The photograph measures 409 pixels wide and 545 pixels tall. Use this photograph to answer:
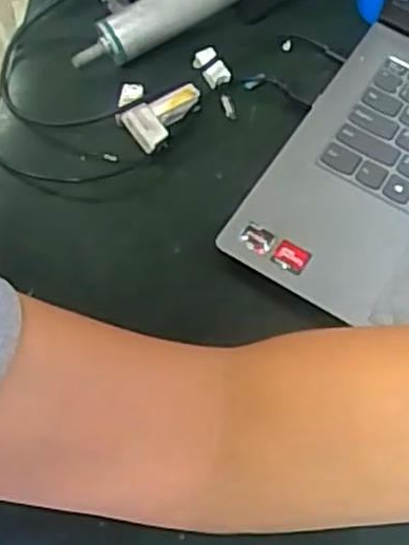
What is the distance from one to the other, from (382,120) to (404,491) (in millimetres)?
265

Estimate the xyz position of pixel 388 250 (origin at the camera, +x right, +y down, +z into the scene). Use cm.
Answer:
(10.9, -1.3, 43.7)

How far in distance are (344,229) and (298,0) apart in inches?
8.31

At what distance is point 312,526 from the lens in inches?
13.30

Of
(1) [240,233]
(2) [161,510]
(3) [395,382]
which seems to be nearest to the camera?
(3) [395,382]

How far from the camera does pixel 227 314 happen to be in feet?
1.429

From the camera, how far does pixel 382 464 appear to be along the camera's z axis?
299mm

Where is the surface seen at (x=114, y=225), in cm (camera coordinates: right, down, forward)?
(-5.4, -2.9, 46.0)

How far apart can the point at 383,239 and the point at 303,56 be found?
0.166 m

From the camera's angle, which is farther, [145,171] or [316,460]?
[145,171]

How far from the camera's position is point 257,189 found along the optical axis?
46.2 centimetres

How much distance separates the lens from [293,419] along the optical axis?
1.010 ft

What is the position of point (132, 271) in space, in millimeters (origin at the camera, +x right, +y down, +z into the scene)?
(-42, -1, 449)

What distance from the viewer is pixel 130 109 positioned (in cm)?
47.5

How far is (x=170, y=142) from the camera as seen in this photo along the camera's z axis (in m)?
0.488

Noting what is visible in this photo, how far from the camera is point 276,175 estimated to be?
46.5cm

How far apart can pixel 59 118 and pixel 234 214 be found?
0.132 metres

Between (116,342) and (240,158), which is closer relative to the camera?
(116,342)

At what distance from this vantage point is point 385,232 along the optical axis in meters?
0.443

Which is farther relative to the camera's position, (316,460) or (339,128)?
(339,128)

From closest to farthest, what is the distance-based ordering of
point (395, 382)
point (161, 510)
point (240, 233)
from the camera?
point (395, 382)
point (161, 510)
point (240, 233)

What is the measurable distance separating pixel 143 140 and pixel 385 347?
0.784 feet

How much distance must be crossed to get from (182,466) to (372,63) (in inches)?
12.67
